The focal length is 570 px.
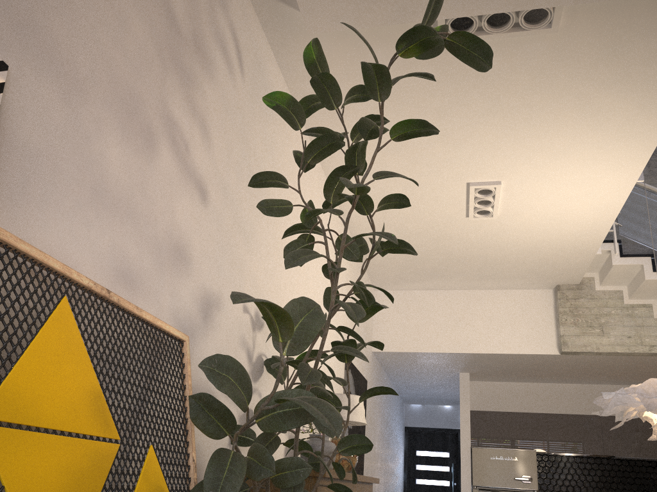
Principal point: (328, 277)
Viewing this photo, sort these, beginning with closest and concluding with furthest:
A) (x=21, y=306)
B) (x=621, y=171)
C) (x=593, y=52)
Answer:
(x=21, y=306) < (x=593, y=52) < (x=621, y=171)

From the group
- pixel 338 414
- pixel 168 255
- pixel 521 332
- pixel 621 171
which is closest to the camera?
pixel 338 414

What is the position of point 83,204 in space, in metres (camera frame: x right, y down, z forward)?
(-0.73, -0.22, 1.69)

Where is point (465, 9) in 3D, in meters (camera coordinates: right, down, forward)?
(0.70, -1.37, 2.90)

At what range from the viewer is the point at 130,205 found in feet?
6.34

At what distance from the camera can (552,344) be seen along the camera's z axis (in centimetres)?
679

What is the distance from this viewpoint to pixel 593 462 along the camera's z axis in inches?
312

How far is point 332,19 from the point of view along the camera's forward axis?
3.02 metres

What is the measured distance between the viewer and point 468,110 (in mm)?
3860

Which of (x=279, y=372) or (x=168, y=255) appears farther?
(x=168, y=255)

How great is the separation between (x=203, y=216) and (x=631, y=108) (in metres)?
2.94

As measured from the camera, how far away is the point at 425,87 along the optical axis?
3668mm

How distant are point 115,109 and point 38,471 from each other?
1.15 m

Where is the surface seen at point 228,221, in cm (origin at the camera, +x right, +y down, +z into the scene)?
(-49, -27, 275)

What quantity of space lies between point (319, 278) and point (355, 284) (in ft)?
7.95

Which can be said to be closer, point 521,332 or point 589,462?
point 521,332

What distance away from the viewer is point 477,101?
148 inches

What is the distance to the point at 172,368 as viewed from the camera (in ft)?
7.22

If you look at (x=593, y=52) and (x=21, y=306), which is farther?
(x=593, y=52)

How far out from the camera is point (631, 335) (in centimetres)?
647

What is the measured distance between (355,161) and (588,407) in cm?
705

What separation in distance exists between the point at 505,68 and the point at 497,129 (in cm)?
64

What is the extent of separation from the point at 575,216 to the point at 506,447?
4011mm
